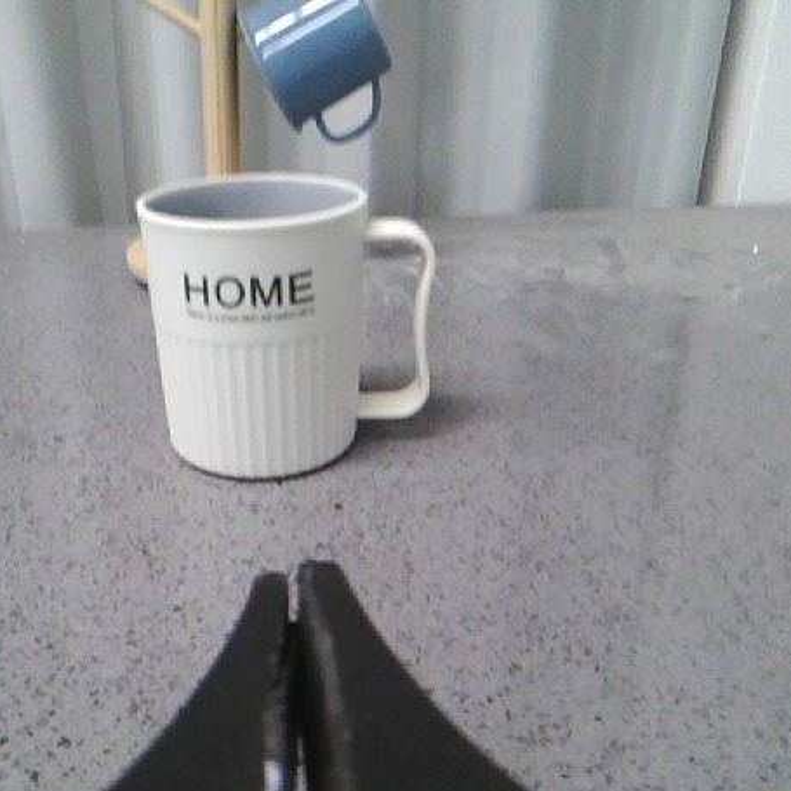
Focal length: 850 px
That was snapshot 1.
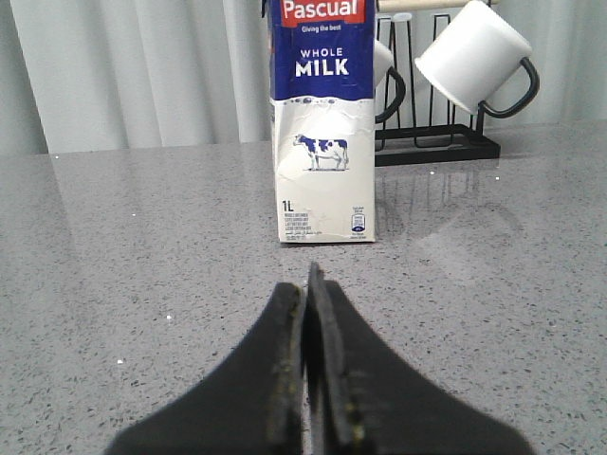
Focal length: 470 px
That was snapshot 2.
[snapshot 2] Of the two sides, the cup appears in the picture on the right.
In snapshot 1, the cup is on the left.
